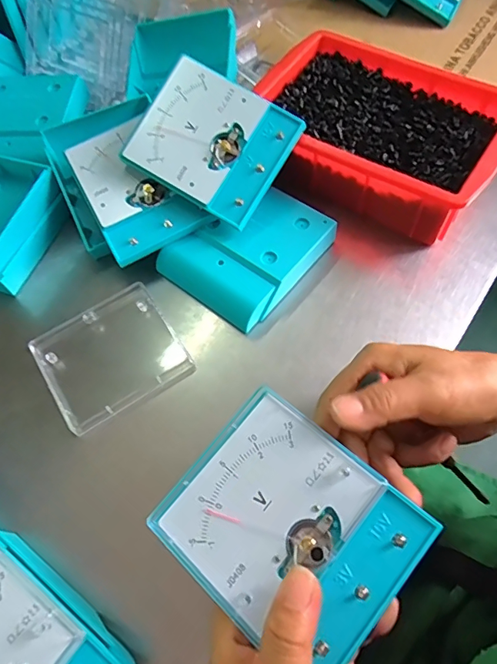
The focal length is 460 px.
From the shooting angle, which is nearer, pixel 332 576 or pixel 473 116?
pixel 332 576

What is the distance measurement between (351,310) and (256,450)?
0.496ft

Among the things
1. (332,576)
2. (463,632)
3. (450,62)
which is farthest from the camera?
(450,62)

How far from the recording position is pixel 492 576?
1.102ft

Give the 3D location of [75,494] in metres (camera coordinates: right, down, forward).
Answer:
(-0.115, 0.108, 0.305)

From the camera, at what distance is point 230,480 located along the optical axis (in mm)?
250

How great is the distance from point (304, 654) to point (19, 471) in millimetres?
220

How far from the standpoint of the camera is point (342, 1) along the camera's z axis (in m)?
0.520

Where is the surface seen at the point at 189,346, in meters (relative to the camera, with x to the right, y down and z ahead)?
(-0.045, 0.011, 0.352)

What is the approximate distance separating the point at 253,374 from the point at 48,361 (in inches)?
6.09

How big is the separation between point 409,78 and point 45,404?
0.404 meters

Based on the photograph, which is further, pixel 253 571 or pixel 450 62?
pixel 450 62

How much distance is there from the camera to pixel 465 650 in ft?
1.014

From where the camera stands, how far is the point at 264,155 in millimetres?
357

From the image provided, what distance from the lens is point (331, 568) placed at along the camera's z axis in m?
0.226

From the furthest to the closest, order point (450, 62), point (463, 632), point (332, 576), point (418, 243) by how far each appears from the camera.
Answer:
point (450, 62), point (418, 243), point (463, 632), point (332, 576)

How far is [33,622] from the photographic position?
241 mm

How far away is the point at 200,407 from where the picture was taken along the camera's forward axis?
1.095ft

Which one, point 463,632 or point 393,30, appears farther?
point 393,30

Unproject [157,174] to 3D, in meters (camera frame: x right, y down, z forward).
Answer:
(-0.071, -0.122, 0.357)

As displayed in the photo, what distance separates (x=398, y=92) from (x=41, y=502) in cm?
43.1

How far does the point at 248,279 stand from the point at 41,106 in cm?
27.3

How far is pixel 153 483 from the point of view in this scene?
31.3 centimetres
